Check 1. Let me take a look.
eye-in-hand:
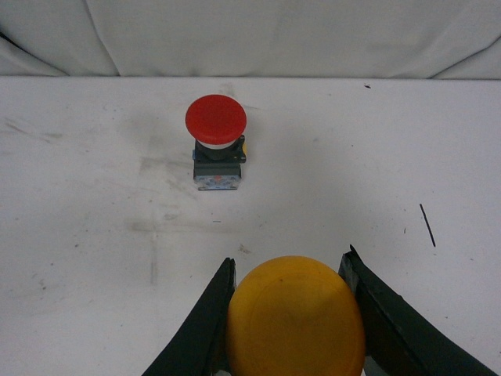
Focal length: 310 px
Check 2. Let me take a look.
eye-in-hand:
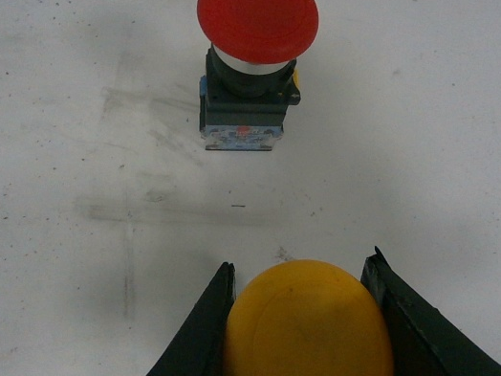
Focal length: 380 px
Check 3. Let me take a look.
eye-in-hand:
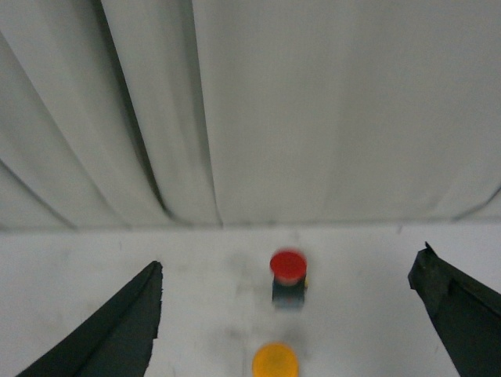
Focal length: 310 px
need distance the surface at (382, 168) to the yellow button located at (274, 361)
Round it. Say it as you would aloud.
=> twenty-two centimetres
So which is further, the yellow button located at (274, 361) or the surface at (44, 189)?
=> the surface at (44, 189)
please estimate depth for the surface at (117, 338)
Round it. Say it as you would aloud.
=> seven centimetres
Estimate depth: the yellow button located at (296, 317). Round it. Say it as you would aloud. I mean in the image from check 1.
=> eight centimetres
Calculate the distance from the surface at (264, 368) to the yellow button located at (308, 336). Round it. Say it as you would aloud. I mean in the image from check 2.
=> one centimetre
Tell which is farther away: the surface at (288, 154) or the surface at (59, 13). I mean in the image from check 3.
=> the surface at (288, 154)
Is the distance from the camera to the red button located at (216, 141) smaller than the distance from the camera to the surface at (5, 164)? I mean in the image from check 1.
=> yep
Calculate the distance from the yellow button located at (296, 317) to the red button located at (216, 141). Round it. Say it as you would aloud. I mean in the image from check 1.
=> thirteen centimetres
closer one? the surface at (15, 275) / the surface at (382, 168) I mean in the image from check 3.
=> the surface at (382, 168)
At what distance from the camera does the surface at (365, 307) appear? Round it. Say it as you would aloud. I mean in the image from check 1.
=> eight centimetres
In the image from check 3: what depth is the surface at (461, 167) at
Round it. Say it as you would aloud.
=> thirty-four centimetres
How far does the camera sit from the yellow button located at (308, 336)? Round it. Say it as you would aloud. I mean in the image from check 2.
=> eight centimetres
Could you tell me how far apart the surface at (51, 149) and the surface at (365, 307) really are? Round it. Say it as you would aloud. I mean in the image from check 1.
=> twenty-eight centimetres
